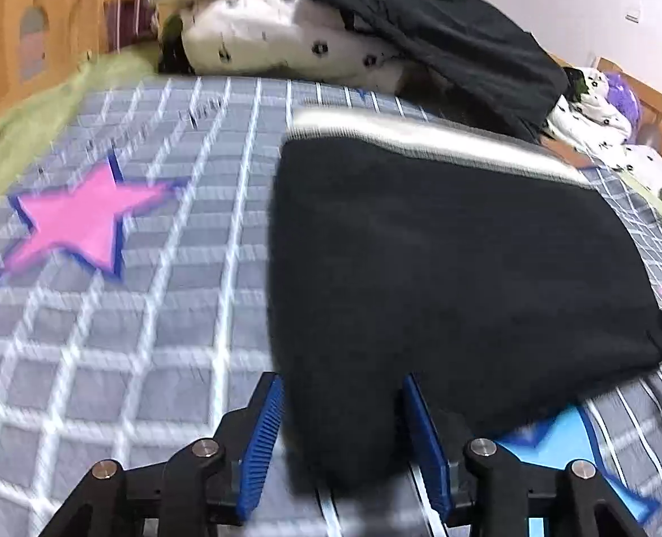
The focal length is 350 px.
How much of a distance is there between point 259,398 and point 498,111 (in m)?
0.55

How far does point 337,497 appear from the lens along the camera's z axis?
0.11m

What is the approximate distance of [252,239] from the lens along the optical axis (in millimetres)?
222

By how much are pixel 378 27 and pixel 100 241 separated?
0.47 meters

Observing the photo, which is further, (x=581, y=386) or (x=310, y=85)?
(x=310, y=85)

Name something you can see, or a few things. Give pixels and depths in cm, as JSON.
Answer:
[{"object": "checked bedspread", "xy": [133, 329], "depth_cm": 15.6}]

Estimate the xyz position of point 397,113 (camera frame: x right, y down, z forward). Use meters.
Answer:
(0.096, -0.232, 0.475)

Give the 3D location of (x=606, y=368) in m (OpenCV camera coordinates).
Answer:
(0.154, 0.053, 0.144)

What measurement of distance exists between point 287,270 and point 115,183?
0.20 metres

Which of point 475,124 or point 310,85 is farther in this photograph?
point 475,124

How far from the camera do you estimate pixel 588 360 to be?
0.470 ft

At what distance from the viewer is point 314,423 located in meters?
0.12

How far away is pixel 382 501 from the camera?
0.363 feet

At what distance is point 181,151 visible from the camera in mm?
304

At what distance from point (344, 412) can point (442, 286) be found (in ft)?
0.28

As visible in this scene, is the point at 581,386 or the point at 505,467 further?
the point at 581,386

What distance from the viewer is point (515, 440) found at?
0.14 m

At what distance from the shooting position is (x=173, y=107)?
0.38 meters
